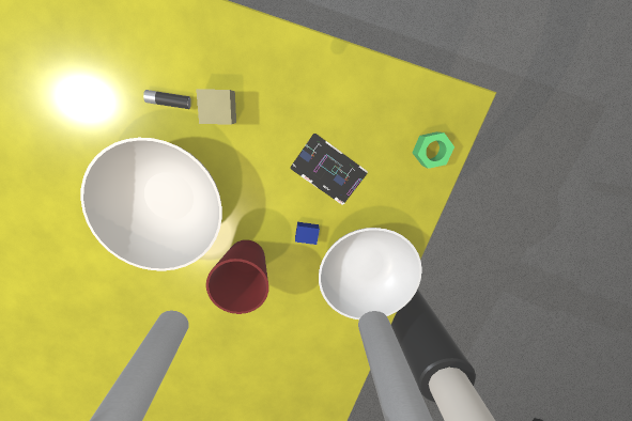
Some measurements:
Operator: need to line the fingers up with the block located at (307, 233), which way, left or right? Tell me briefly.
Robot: My answer: right.
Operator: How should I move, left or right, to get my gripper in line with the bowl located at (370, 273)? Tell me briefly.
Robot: right
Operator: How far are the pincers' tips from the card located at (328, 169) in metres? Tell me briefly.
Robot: Around 0.302 meters, I'd say.
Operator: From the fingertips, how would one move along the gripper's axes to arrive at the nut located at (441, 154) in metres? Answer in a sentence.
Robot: It's 0.189 meters right, 0.039 meters up and 0.290 meters forward.
